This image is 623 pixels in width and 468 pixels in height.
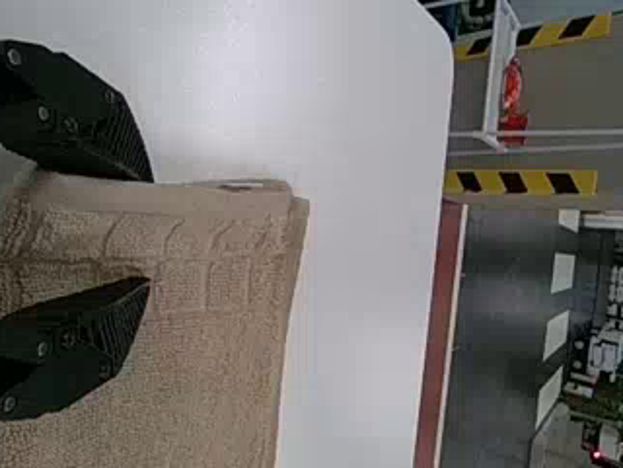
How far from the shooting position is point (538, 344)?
532.0 cm

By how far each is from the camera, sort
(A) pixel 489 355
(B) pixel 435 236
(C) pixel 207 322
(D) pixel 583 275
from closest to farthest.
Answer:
(C) pixel 207 322
(B) pixel 435 236
(A) pixel 489 355
(D) pixel 583 275

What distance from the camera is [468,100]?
6.542ft

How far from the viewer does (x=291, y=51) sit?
0.273 metres

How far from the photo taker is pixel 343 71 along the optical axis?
1.045 ft

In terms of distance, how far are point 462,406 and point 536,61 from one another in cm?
256.2

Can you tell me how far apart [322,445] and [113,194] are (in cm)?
26.5

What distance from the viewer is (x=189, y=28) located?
0.705 ft

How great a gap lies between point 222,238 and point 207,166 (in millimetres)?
43

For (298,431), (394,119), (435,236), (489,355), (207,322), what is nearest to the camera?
(207,322)

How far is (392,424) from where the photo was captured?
1.394 ft

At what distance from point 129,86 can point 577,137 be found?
1903 millimetres

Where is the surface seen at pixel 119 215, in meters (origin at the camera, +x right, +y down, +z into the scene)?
(-0.082, -0.008, 0.176)

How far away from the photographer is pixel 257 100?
0.255 m

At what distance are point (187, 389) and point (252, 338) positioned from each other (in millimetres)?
46

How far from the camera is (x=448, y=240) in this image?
278.4 cm

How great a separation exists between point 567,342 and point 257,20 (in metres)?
8.329

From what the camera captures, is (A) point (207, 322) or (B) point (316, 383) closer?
(A) point (207, 322)

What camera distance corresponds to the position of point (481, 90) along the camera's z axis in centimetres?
194.9

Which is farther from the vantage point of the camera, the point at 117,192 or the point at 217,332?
the point at 217,332

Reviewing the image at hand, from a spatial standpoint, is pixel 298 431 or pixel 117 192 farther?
pixel 298 431

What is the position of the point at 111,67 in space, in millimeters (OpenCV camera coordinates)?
(-91, -76, 186)

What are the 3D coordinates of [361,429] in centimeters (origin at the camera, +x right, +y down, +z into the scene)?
(4.4, 17.7, 38.2)
